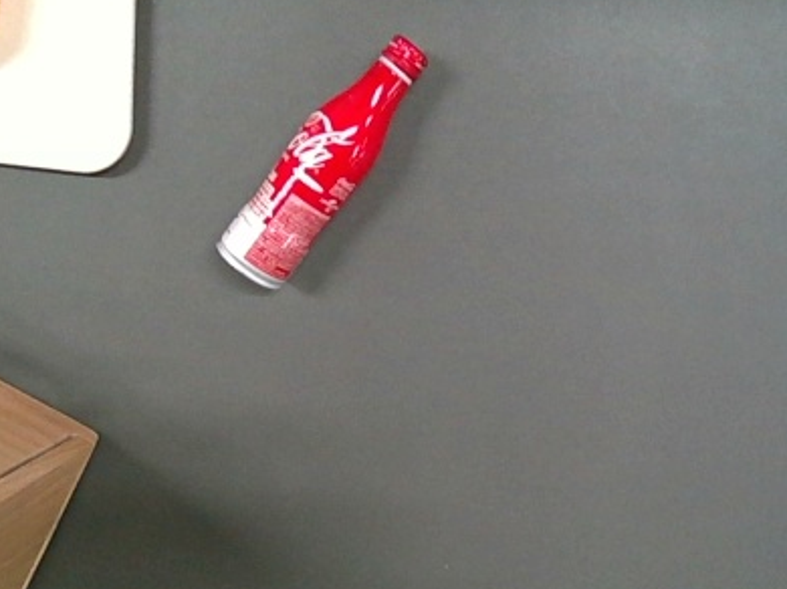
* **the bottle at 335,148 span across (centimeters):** 5
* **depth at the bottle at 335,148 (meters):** 0.50
